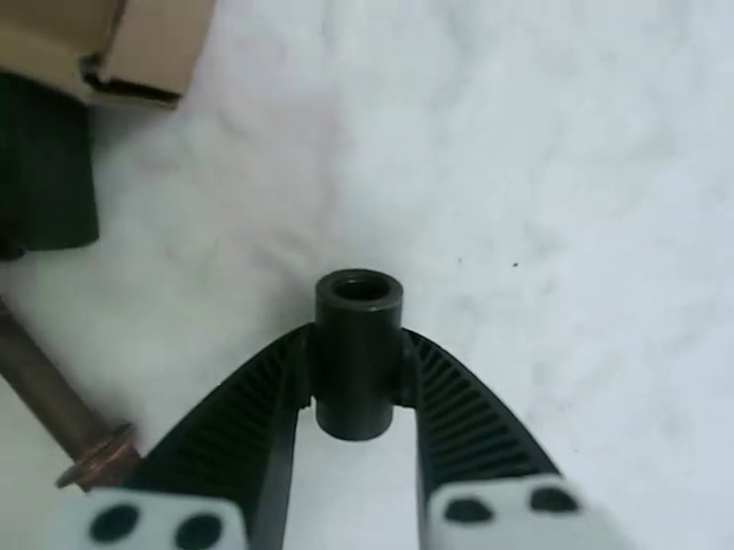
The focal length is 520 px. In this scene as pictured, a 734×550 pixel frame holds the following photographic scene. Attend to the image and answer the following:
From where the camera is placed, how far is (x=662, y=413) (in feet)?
0.437

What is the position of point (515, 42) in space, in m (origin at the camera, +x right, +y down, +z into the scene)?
(0.030, -0.050, 0.111)

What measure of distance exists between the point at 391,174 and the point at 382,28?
31mm

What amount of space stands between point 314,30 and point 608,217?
7.8cm

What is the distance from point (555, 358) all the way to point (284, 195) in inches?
3.03

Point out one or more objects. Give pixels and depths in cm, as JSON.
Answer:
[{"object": "black sleeve", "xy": [359, 304], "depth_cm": 10.7}]

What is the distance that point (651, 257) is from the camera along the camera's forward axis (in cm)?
12.3

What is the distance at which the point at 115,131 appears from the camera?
0.116 metres

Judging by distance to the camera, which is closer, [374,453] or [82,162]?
[82,162]

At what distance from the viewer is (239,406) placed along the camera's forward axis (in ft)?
0.323

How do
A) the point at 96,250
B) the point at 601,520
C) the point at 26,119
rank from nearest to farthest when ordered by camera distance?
1. the point at 601,520
2. the point at 26,119
3. the point at 96,250

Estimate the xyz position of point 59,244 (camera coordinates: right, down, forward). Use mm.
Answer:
(-67, -6, 109)

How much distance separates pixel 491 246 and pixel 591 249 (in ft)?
0.077

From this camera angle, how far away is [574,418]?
133 millimetres

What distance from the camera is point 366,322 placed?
107mm

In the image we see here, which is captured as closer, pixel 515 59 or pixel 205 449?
pixel 205 449

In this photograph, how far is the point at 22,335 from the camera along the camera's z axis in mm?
120

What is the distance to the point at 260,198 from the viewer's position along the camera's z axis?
4.69 inches
